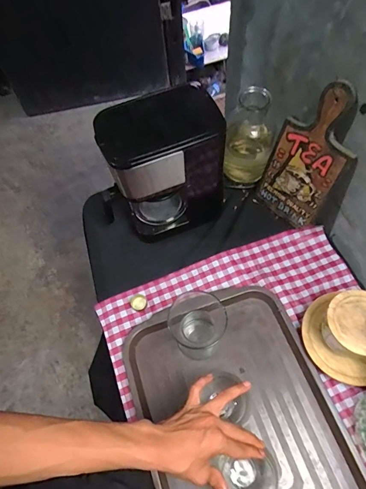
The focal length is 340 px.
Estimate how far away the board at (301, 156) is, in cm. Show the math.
Edges: (346, 81), (289, 223)
Real size ≈ 28.0 cm
Apparent size = sqrt((346 - 289)^2 + (223 - 81)^2) = 153 px
Distance from the camera = focal length * real size / apparent size = 340 * 28.0 / 153 = 62.2 cm
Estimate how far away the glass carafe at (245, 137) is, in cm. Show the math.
Edges: (254, 86), (244, 187)
Real size ≈ 21.2 cm
Apparent size = sqrt((254 - 244)^2 + (187 - 86)^2) = 101 px
Distance from the camera = focal length * real size / apparent size = 340 * 21.2 / 101 = 71.4 cm
